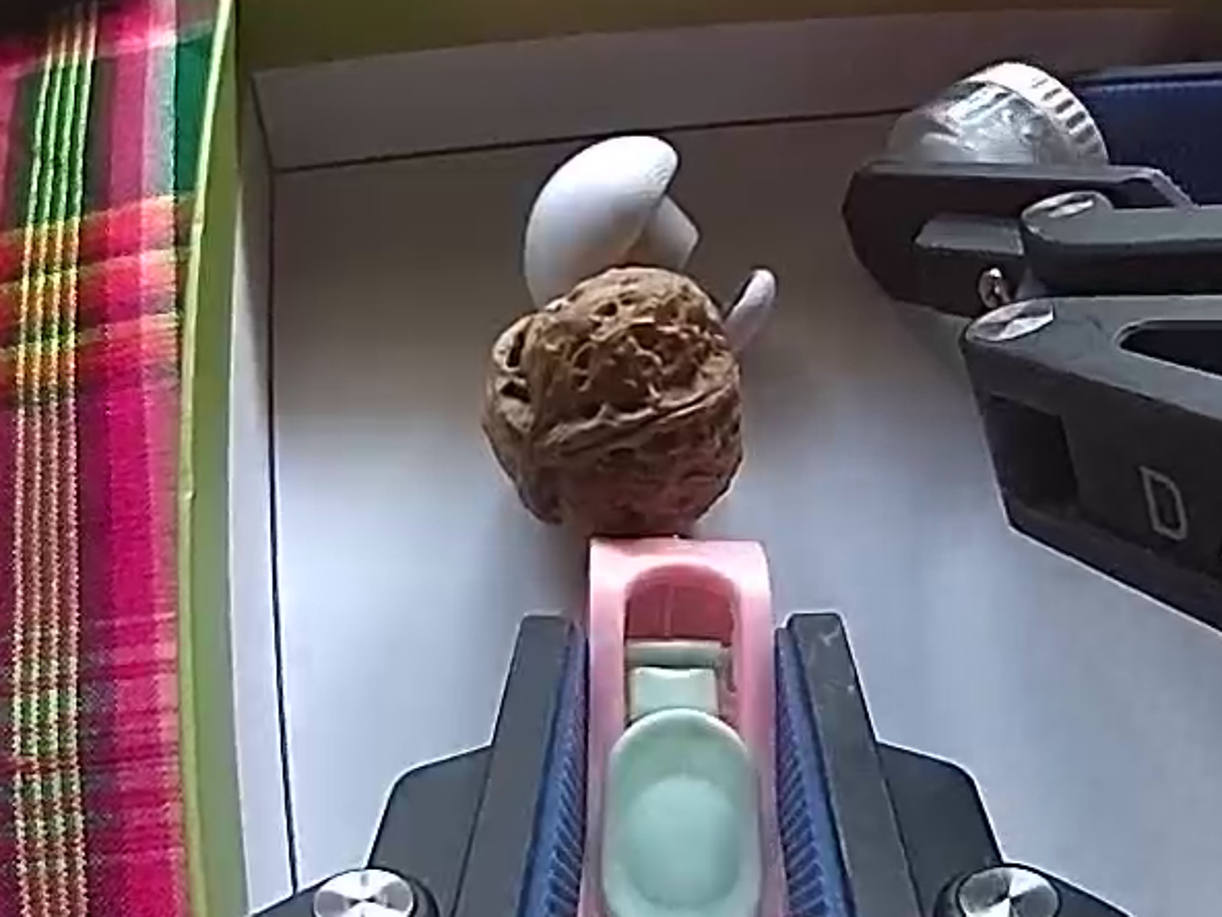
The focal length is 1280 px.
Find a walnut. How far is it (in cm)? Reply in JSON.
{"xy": [609, 414], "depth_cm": 12.8}
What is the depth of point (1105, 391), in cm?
8.7
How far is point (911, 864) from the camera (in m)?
0.083
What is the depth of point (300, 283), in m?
0.167
